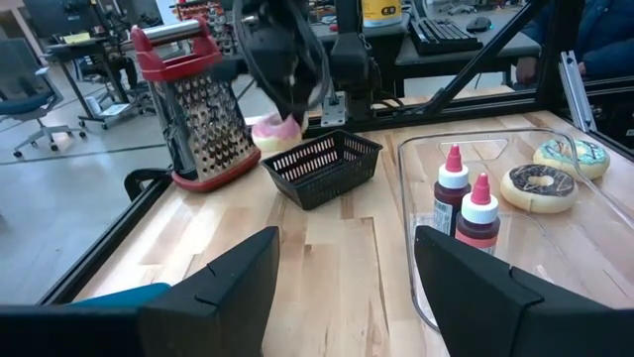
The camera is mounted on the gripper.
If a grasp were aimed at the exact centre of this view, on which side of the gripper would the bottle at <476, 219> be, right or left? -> right
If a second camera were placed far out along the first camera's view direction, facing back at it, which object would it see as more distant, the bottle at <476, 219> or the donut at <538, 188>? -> the bottle
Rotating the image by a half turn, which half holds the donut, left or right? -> left
